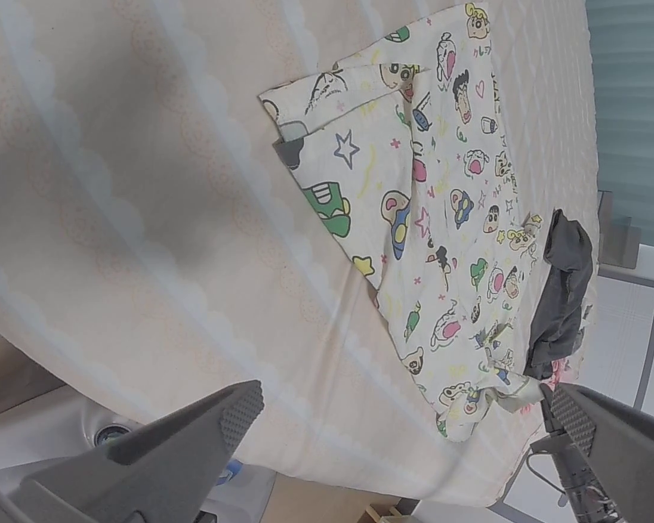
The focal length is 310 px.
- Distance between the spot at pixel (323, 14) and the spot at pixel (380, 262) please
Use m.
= 0.200
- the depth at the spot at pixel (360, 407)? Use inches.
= 12.3
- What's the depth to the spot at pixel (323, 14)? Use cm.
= 18.8
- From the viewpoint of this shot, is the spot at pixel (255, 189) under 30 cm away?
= Yes.
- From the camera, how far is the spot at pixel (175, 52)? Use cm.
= 14.7
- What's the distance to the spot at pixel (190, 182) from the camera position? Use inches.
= 6.8
